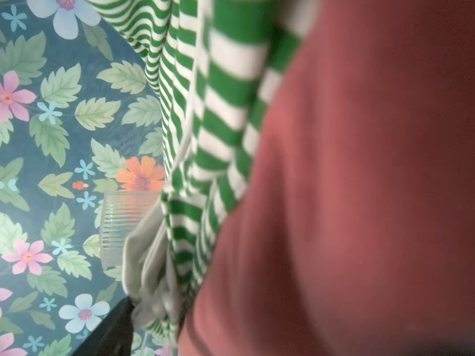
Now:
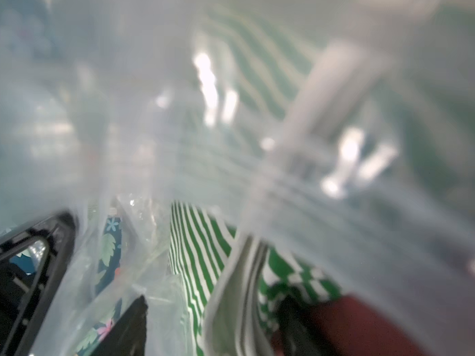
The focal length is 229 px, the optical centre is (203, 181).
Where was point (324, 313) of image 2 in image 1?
moved
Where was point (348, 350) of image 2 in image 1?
moved
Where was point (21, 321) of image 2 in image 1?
out of view
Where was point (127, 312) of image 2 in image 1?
on the gripper
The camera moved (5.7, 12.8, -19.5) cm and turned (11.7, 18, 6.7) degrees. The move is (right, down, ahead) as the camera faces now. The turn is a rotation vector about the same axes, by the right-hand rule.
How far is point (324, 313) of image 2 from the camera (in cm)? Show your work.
Same point in image 1: it moved, so can't triangulate
Depth by eye: about 7.3 cm
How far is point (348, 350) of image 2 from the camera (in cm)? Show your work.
Same point in image 1: it moved, so can't triangulate
Depth by eye: about 6.5 cm
